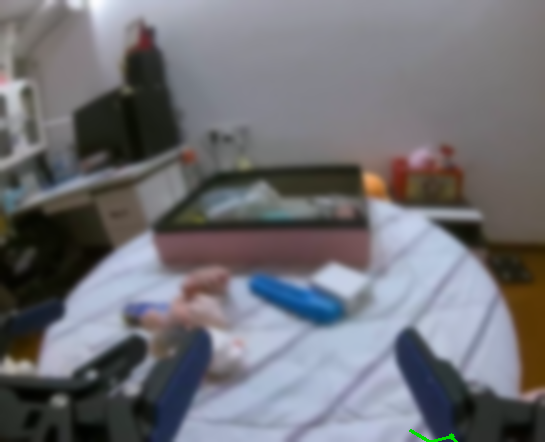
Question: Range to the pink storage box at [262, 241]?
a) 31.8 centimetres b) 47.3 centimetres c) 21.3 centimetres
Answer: a) 31.8 centimetres

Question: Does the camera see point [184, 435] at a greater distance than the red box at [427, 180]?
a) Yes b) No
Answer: b) No

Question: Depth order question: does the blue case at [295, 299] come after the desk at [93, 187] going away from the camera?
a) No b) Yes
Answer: a) No

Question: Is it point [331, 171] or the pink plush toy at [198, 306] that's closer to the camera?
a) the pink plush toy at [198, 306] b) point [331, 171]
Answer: a) the pink plush toy at [198, 306]

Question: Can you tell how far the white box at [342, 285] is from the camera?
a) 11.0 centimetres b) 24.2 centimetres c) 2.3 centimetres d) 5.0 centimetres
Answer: b) 24.2 centimetres

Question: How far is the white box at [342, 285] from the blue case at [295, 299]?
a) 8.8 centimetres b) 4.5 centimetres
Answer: b) 4.5 centimetres

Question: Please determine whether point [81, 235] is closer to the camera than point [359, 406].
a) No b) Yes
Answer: a) No

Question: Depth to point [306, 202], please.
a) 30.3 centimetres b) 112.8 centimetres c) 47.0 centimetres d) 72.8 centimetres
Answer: c) 47.0 centimetres

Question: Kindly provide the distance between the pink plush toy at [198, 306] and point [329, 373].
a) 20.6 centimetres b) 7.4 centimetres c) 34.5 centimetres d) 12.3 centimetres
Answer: d) 12.3 centimetres

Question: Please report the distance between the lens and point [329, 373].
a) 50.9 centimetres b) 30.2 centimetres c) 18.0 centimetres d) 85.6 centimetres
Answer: c) 18.0 centimetres

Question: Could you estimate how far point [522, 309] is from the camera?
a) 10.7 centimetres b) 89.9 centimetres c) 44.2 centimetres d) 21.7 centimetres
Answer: b) 89.9 centimetres

